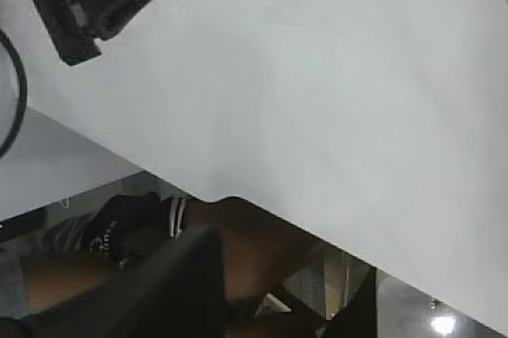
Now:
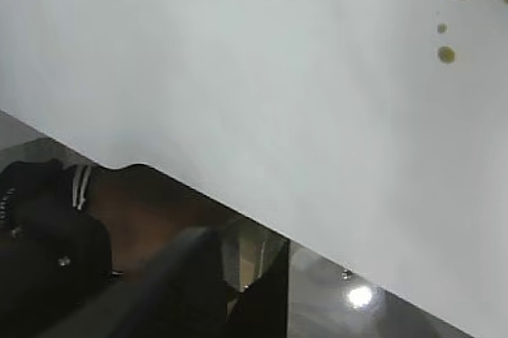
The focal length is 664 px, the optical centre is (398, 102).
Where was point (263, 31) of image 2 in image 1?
[346, 66]
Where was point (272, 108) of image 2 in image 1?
[357, 140]
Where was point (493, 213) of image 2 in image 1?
out of view
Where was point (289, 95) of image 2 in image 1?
[373, 127]
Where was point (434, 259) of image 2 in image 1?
out of view
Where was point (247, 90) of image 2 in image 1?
[333, 123]
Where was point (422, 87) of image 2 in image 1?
[506, 116]
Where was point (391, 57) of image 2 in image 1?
[474, 87]
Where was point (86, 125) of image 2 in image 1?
[183, 160]
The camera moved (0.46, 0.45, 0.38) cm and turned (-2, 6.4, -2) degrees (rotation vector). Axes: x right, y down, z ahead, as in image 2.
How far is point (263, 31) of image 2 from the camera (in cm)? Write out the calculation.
In image 1: (346, 66)
Lens distortion: small
Without the rotation = (346, 66) rotated by (2, -6.4, 2) degrees = (272, 39)
Parallax in x = 272 - 263 = 9 px, too small to triangulate
Estimated depth: about 41.9 cm
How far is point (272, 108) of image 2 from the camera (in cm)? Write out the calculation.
In image 1: (357, 140)
Lens distortion: small
Without the rotation = (357, 140) rotated by (2, -6.4, 2) degrees = (281, 114)
Parallax in x = 281 - 272 = 9 px, too small to triangulate
Estimated depth: about 43.0 cm
